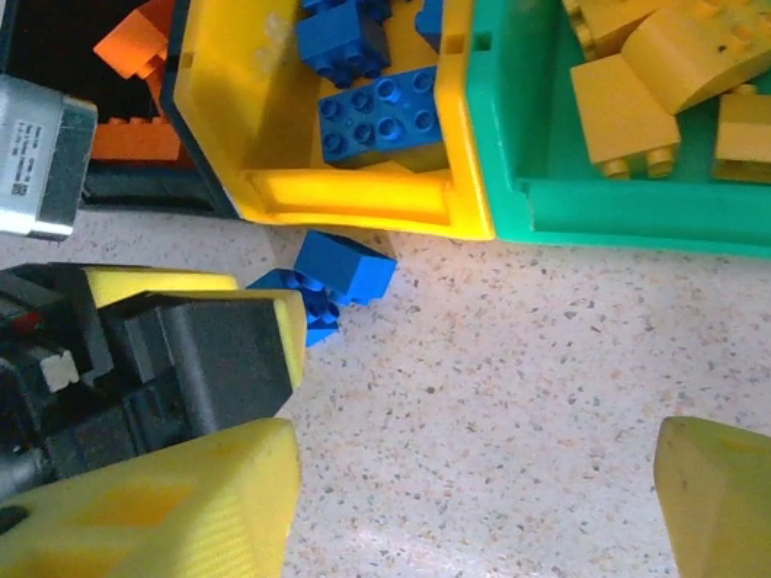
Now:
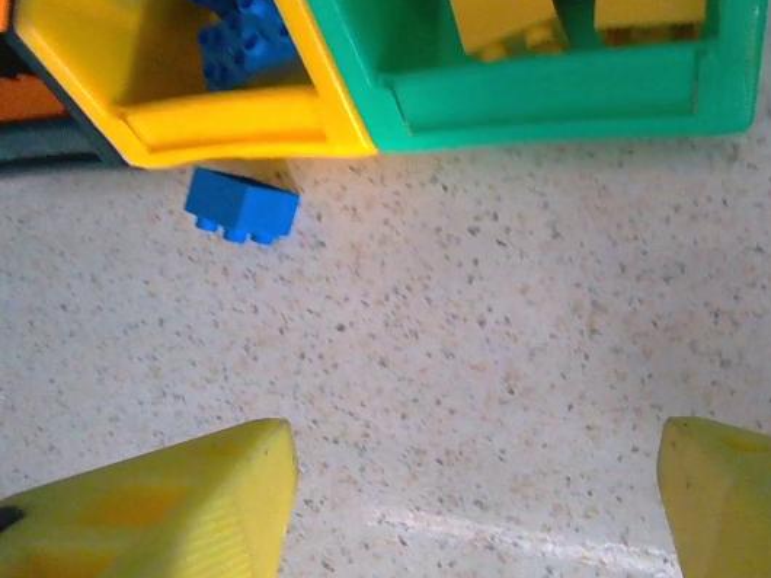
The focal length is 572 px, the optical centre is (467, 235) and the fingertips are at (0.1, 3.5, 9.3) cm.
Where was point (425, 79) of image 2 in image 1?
[557, 186]
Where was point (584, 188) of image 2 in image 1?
[678, 288]
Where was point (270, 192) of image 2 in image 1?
[377, 259]
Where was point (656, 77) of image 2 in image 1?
out of view
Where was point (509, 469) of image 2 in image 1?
[590, 541]
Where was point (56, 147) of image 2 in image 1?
[166, 191]
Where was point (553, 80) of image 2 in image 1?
[675, 203]
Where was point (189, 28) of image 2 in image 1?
[310, 96]
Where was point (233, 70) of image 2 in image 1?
[350, 142]
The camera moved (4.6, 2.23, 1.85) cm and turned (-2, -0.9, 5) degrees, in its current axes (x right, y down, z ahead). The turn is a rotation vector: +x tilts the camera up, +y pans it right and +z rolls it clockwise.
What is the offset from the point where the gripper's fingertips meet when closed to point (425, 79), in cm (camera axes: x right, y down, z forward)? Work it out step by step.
In image 1: (557, 186)
Lens distortion: small
Corrected for the turn = (557, 186) rotated by (2, 0.9, -5) degrees = (561, 158)
Shift in x = 561 - 425 = 136 px
Pixels from centre = 561 - 467 = 94 px
Depth = (focal length × move right - pixels from centre × move ahead) / shift = (572 × 4.6 - 94 × 1.85) / 136 = (2631.2 - 173.9) / 136 = 2457.3 / 136 = 18.1 cm
Right of the camera = (x - centre x) × depth / focal length = (425 - 467) × 18.1 / 572 = -1.3 cm
Down from the camera = (y - centre y) × depth / focal length = (79 - 235) × 18.1 / 572 = -4.9 cm
Offset = (right, down, depth) - fingertips = (-1.3, -4.9, 18.1) - (0.1, 3.5, 9.3) = (-1.4, -8.4, 8.8) cm
Between the fingers? no
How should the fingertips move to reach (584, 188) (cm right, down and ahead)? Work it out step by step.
In image 1: (678, 288)
Lens distortion: small
Corrected for the turn = (678, 288) rotated by (2, 0.9, -5) degrees = (691, 249)
Shift in x = 691 - 584 = 107 px
Pixels from centre = 691 - 467 = 224 px
Depth = (focal length × move right - pixels from centre × move ahead) / shift = (572 × 4.6 - 224 × 1.85) / 107 = (2631.2 - 414.4) / 107 = 2216.8 / 107 = 20.7 cm
Right of the camera = (x - centre x) × depth / focal length = (584 - 467) × 20.7 / 572 = 4.2 cm
Down from the camera = (y - centre y) × depth / focal length = (188 - 235) × 20.7 / 572 = -1.7 cm
Offset = (right, down, depth) - fingertips = (4.2, -1.7, 20.7) - (0.1, 3.5, 9.3) = (4.1, -5.2, 11.4) cm
Between the fingers? no
